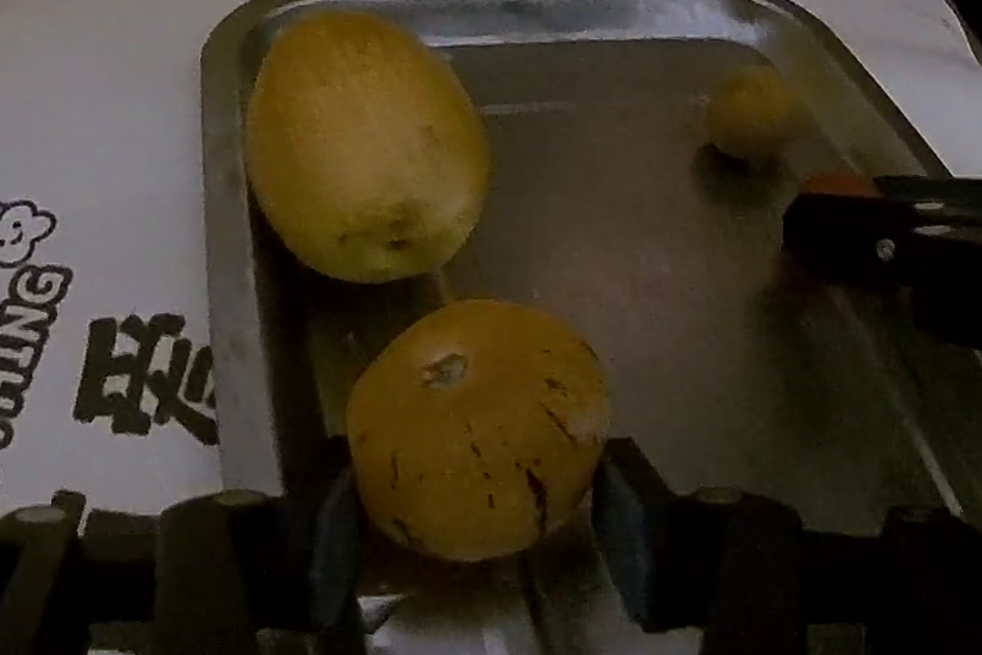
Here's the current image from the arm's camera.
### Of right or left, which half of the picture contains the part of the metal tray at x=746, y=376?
Right.

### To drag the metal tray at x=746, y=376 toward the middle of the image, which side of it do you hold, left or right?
Left.

